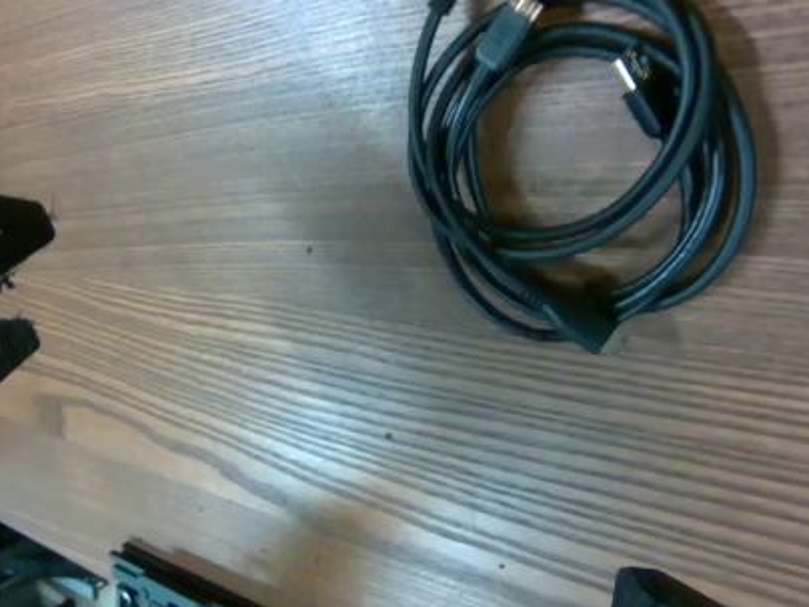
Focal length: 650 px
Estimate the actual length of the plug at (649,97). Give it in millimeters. 30mm
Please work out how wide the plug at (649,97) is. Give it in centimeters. 1.8cm
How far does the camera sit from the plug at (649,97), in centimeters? 22.6cm
